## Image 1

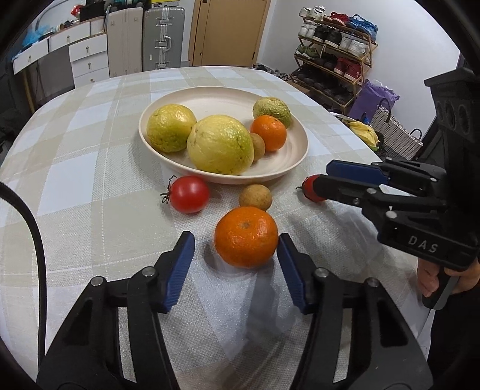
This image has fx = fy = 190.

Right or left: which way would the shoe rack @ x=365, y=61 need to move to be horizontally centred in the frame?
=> left
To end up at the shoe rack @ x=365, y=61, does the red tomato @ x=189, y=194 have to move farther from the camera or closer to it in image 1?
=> farther
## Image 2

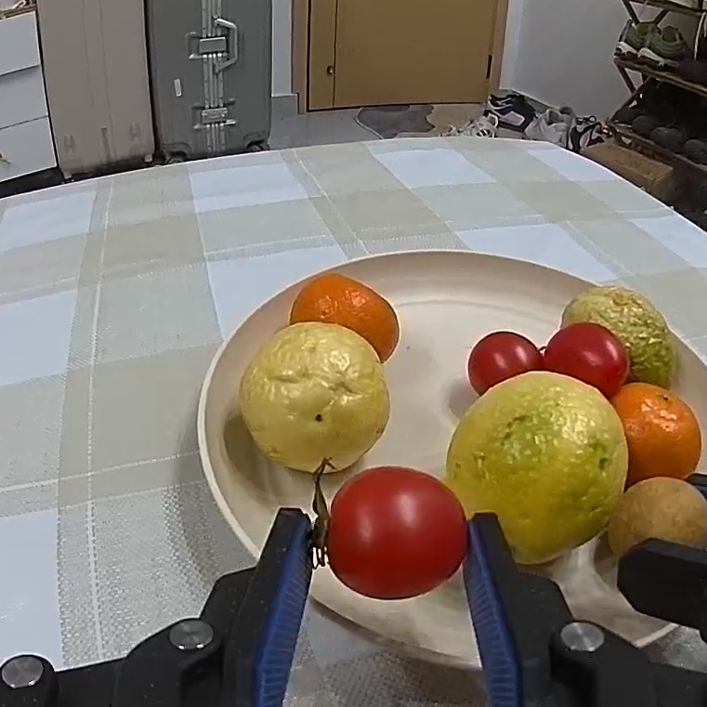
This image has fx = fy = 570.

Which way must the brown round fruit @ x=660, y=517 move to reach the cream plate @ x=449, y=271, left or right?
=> left
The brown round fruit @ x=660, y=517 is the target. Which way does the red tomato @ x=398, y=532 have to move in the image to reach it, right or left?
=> right
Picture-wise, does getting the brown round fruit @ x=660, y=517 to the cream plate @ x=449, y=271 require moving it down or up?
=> up
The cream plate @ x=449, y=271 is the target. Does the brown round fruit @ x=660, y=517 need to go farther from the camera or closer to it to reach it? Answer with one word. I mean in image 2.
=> farther
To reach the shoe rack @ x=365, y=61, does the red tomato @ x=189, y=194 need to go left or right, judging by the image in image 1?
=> right
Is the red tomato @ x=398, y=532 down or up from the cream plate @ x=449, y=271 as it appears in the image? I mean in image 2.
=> down
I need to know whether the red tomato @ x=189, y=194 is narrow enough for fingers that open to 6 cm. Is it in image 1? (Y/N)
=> Y.
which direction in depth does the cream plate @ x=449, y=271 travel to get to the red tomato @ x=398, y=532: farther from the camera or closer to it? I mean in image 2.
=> closer
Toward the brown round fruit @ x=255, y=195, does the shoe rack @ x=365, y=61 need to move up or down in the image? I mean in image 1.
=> down
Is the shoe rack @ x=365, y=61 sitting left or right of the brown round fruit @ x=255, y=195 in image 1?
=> right
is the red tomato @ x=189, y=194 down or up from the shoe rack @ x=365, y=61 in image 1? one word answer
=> down
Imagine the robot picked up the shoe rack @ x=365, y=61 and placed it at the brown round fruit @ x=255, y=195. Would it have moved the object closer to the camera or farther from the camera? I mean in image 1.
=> closer
